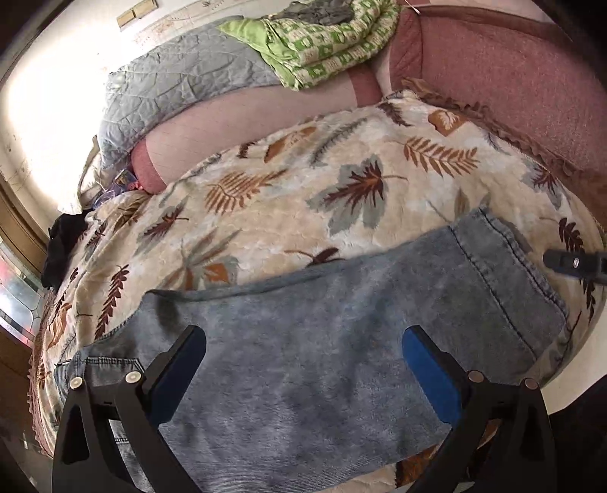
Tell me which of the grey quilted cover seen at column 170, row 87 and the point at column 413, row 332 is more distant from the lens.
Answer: The grey quilted cover seen at column 170, row 87
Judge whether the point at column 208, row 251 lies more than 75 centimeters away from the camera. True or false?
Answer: False
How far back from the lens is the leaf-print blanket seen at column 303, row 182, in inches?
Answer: 14.2 inches
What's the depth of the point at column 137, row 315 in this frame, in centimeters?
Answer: 24.2 centimeters
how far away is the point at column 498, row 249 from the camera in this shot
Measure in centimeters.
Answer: 17.3 centimeters
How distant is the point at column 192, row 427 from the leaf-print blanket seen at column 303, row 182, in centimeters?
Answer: 36.0 centimeters
